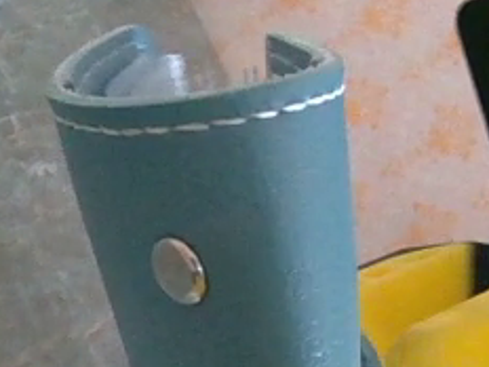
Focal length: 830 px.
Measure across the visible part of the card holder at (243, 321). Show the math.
Physical size: about 2.5 cm
Edge pixels: (119, 325), (358, 308)
Apparent size = sqrt((358 - 119)^2 + (325 - 308)^2) = 240 px
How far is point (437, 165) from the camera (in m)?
0.777
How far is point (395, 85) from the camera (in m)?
0.798
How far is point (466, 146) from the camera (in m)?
0.767
